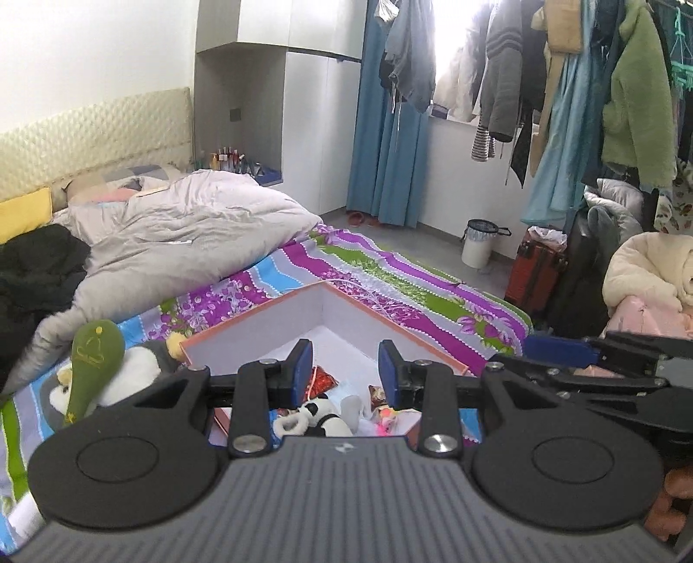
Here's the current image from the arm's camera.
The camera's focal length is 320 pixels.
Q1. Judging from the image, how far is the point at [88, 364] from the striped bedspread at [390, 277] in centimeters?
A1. 74.9

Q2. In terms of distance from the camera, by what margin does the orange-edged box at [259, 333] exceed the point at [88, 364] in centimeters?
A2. 22.1

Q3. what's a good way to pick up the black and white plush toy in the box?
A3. gently squeeze its soft body

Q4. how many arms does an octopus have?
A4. an octopus has eight arms.

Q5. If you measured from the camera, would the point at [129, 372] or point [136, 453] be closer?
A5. point [136, 453]

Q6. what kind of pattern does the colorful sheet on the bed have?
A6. bright stripes with flowers

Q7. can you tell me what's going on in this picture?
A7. a gripper is held over a bed with an open box of small items on it, in a bedroom with rumpled bedding, white cabinets and lots of hanging clothes.

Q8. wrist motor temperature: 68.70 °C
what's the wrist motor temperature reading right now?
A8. the wrist motor is at 68.70 °c.

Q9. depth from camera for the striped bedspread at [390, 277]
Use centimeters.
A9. 89.2

